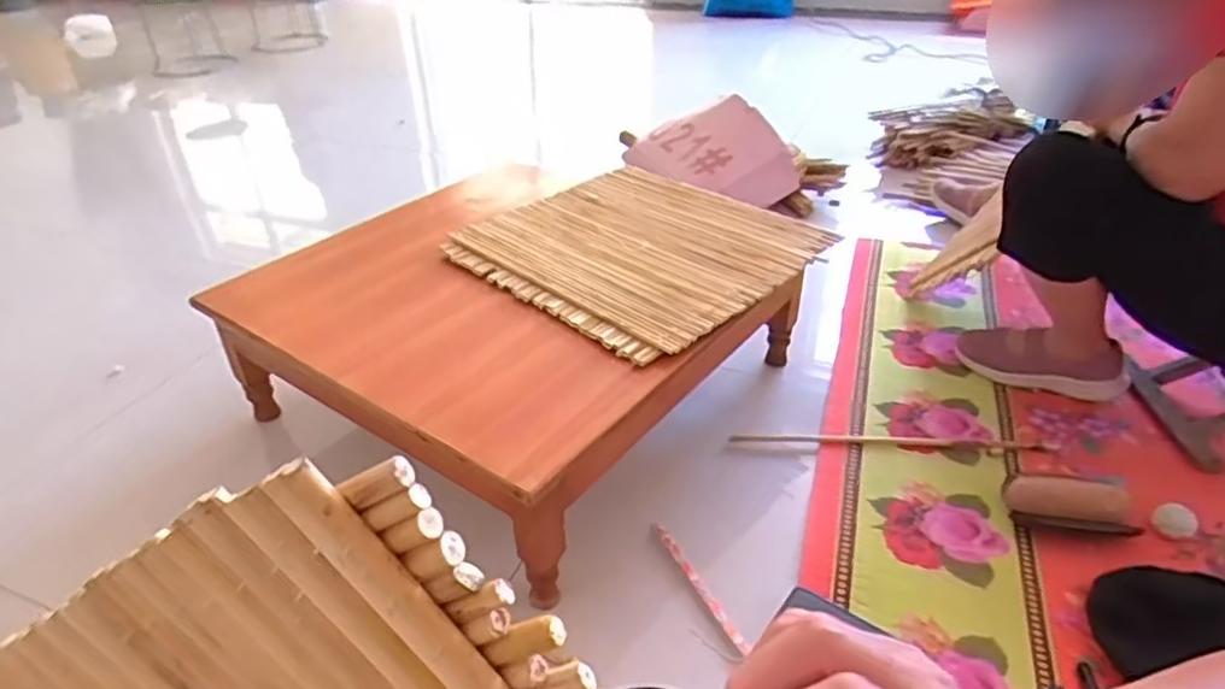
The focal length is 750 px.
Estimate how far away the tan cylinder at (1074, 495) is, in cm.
99.9
